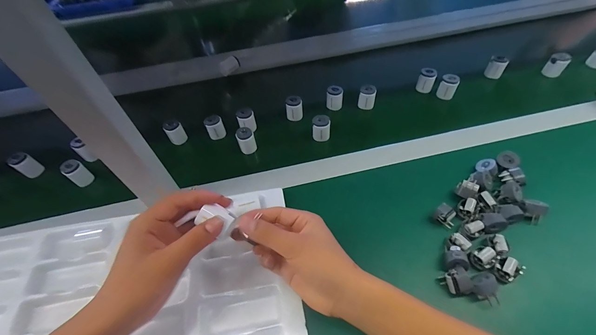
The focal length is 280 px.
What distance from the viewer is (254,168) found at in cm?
50.7

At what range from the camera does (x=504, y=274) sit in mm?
333

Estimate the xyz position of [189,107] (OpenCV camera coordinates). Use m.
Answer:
(-0.287, -0.159, 0.743)

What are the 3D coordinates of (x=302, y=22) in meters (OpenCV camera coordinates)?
(0.018, -0.543, 1.045)

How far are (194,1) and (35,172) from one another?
66.6 centimetres

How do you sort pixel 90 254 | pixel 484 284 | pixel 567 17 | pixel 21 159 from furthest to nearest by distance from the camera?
pixel 567 17, pixel 21 159, pixel 90 254, pixel 484 284

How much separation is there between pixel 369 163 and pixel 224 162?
249 mm

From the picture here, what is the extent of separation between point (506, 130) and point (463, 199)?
0.19m

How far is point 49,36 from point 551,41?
174.7 cm

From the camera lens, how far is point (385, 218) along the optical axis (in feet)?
1.33

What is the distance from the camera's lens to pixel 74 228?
389 mm

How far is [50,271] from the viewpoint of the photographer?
365 millimetres

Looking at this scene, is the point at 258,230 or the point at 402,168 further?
the point at 402,168

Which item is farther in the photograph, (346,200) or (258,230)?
(346,200)

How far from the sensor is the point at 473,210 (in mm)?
379

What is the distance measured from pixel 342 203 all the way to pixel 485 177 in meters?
0.21

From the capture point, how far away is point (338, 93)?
20.83 inches

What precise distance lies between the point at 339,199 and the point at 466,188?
0.18m

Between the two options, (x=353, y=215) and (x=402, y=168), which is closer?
(x=353, y=215)

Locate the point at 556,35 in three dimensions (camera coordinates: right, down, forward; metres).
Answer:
(1.130, -0.577, 1.224)

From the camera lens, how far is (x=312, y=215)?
32.0cm

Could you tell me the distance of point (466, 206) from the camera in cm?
38.3

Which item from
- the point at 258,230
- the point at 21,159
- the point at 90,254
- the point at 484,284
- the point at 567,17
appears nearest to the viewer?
the point at 258,230
